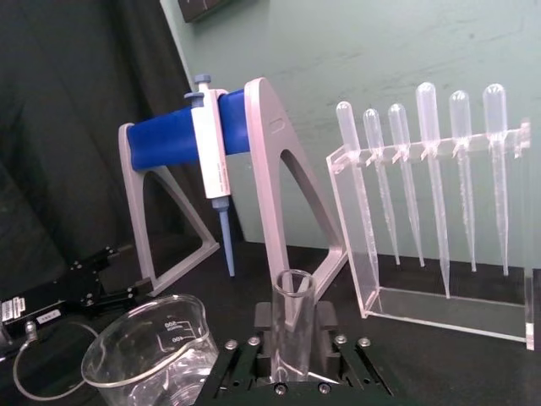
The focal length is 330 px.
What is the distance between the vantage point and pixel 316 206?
0.456m

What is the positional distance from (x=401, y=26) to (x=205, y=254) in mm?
564

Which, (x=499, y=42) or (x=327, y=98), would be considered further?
(x=327, y=98)

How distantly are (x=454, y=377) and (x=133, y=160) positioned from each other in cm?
50.4

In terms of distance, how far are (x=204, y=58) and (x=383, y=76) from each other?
19.60 inches

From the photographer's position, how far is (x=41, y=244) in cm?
74.6

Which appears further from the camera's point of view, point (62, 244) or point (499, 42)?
point (62, 244)

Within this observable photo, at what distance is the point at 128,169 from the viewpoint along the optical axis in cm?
53.5

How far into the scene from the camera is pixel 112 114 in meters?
0.838

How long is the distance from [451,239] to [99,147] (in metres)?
0.863

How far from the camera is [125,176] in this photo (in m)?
0.541

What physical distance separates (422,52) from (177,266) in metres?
0.604

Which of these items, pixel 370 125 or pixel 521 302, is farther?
pixel 521 302

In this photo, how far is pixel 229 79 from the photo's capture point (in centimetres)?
89.5

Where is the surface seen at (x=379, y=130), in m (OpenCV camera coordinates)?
(0.099, -0.066, 0.300)

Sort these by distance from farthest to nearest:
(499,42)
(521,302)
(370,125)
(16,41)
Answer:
(16,41) → (499,42) → (521,302) → (370,125)

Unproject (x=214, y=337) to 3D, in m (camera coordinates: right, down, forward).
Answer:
(-0.071, 0.170, 0.421)

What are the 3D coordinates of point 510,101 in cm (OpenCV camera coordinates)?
(41.3, -17.5, 56.5)

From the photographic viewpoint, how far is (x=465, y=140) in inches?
10.64

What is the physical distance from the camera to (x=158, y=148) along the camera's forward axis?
483mm

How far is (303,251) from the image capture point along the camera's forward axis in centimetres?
56.8

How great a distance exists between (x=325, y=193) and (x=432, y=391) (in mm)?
628

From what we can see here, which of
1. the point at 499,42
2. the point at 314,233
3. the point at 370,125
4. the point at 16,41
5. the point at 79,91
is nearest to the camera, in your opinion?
the point at 370,125
